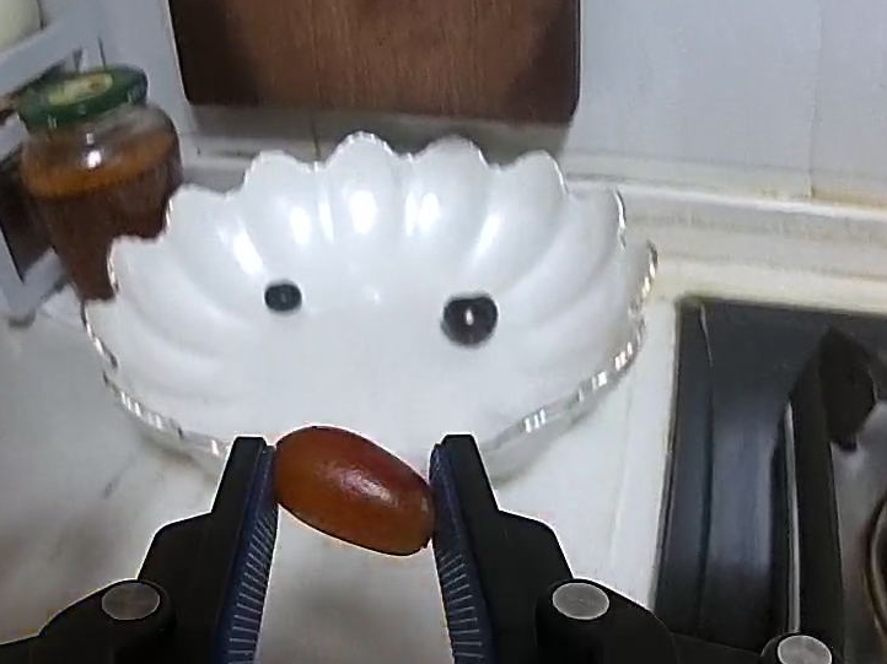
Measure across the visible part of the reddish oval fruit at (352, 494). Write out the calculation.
Physical size ≈ 1.6 cm
Edge pixels: (336, 538), (372, 442)
Size in the image = sqrt((372 - 336)^2 + (538 - 442)^2) = 103 px
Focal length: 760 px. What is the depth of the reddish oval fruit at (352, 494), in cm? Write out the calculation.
Distance = focal length * physical size / size in the image = 760 * 1.6 / 103 = 11.8 cm
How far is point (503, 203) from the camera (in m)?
0.459
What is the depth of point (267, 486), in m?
0.109
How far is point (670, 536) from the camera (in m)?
0.281
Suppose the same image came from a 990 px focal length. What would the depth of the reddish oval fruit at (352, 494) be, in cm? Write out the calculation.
Distance = focal length * physical size / size in the image = 990 * 1.6 / 103 = 15.4 cm
